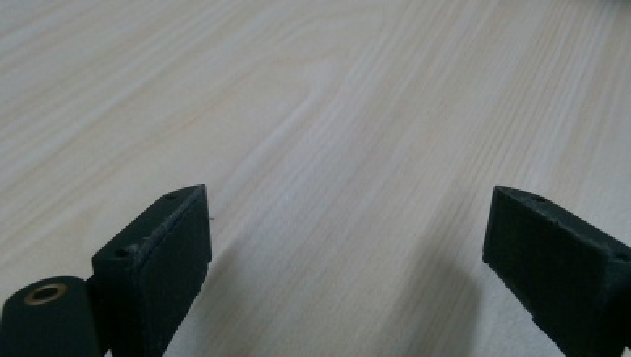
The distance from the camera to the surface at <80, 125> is 13.6 cm.
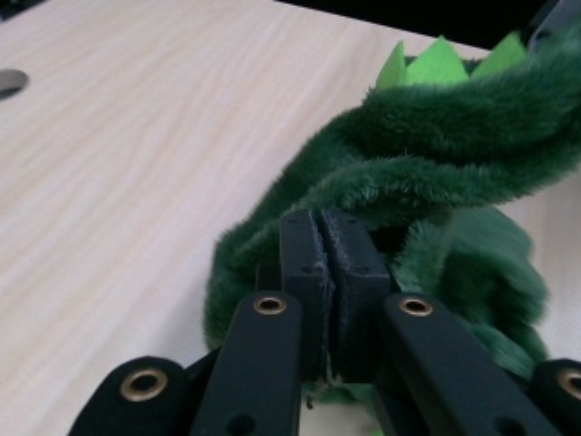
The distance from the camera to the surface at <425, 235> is 9.8 cm.
